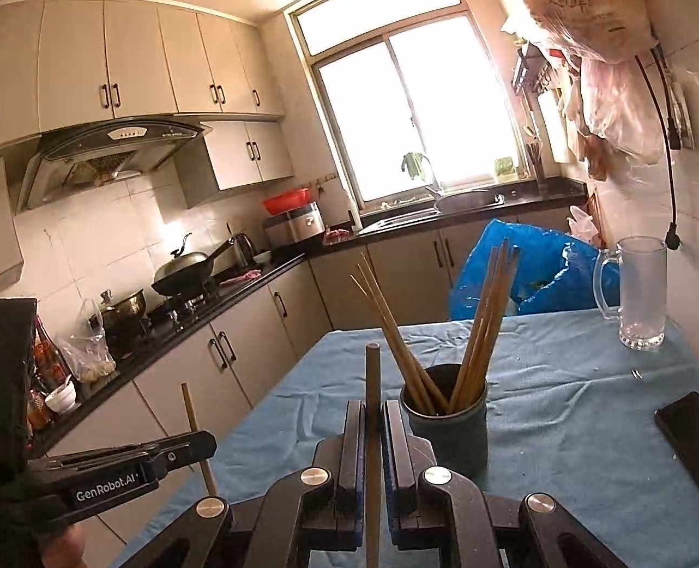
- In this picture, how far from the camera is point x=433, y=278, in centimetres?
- It's about 157.3 centimetres away.
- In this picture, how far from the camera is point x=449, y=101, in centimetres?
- It's about 178.7 centimetres away.
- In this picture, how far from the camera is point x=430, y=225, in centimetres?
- It's about 149.1 centimetres away.
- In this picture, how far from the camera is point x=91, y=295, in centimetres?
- It's about 120.2 centimetres away.
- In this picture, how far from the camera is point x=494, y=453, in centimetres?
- It's about 29.9 centimetres away.
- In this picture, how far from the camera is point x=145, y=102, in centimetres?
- It's about 115.3 centimetres away.
